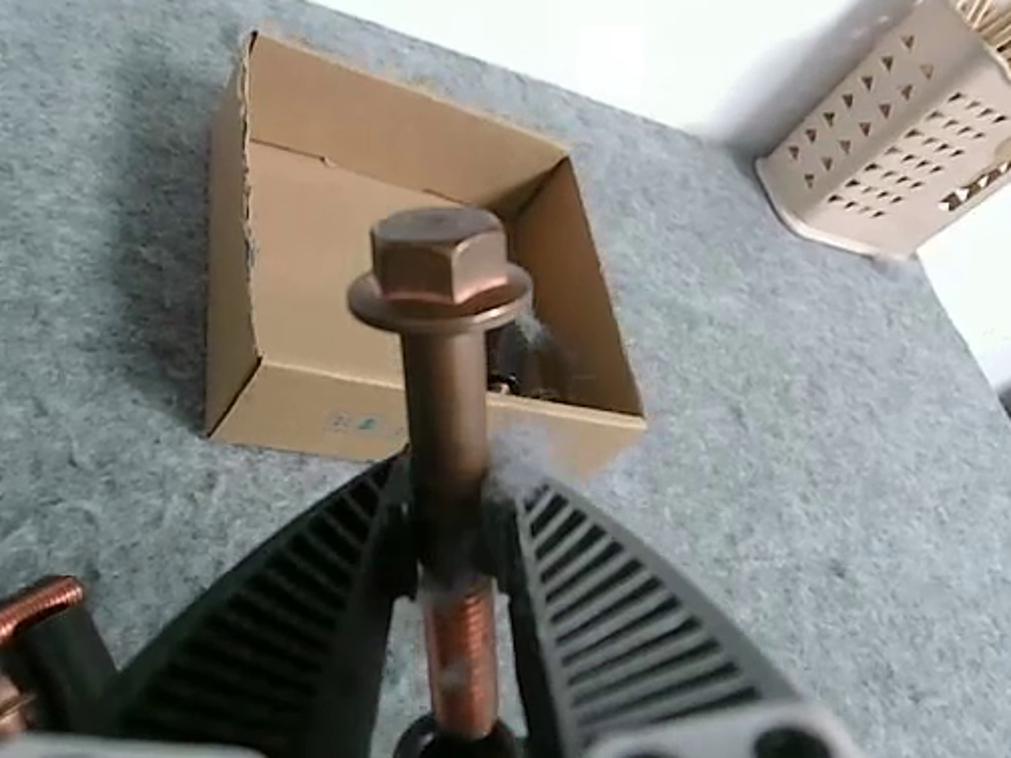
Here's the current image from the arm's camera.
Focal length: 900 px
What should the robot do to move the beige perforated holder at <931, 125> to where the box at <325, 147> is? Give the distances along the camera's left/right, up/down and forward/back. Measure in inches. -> left by 13.7 in, then down by 2.0 in, then back by 6.6 in
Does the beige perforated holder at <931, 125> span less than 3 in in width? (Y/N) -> N
